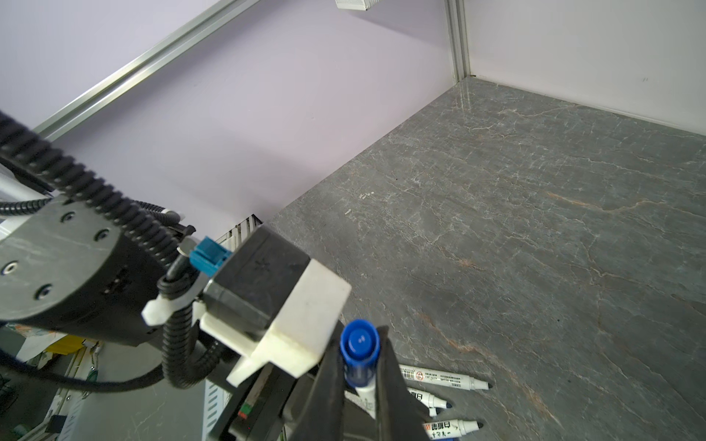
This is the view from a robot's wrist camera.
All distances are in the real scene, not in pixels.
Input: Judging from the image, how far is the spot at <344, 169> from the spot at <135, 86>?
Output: roughly 0.46 m
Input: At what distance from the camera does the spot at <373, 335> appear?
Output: roughly 0.08 m
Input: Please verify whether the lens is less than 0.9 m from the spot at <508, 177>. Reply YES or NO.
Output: YES
